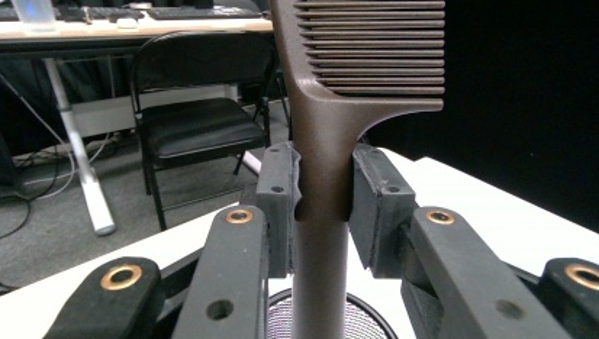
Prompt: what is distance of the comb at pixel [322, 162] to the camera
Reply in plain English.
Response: Estimated at 9 cm.

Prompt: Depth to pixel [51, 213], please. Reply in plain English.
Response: The depth is 130 cm.

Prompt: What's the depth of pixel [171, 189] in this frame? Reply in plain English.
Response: The depth is 146 cm.

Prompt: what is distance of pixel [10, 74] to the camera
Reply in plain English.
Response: About 129 cm.

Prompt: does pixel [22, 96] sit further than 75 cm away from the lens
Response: yes

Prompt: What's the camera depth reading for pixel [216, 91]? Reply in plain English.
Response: Its depth is about 155 cm.

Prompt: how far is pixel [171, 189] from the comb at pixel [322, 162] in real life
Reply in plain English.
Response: It comes to 150 cm.

